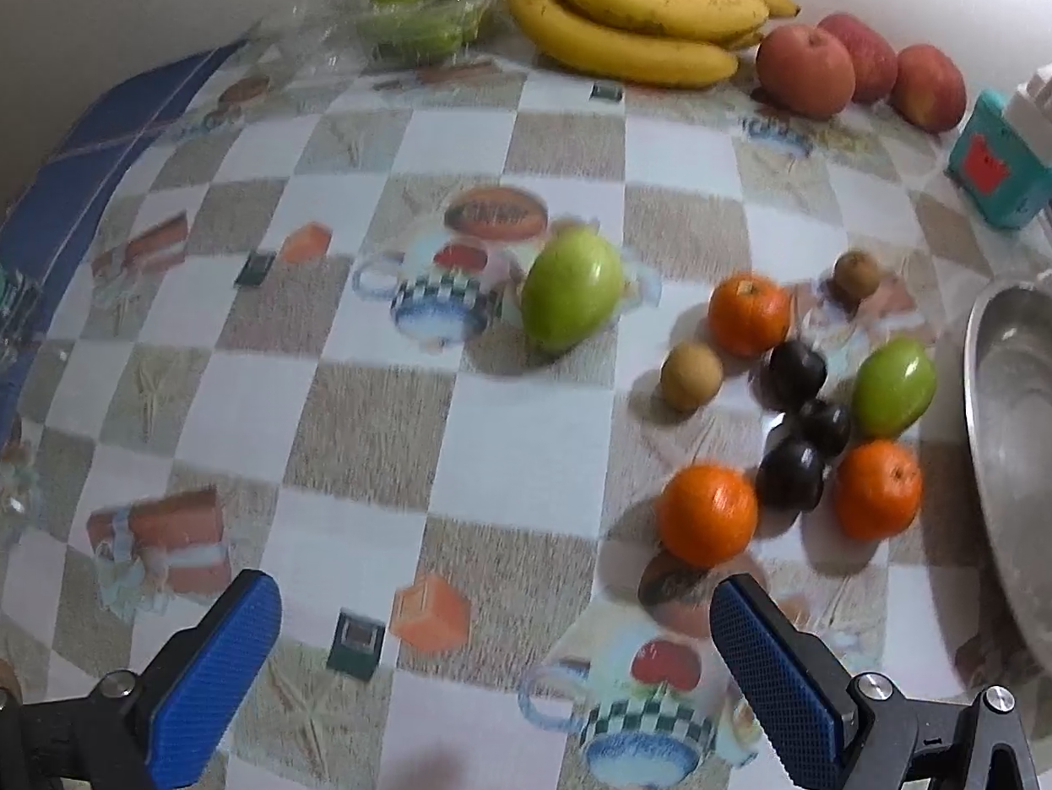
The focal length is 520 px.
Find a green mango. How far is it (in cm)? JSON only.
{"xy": [572, 289], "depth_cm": 19.6}
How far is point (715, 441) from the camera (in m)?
0.201
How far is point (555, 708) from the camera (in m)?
0.167
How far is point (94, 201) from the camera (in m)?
0.328
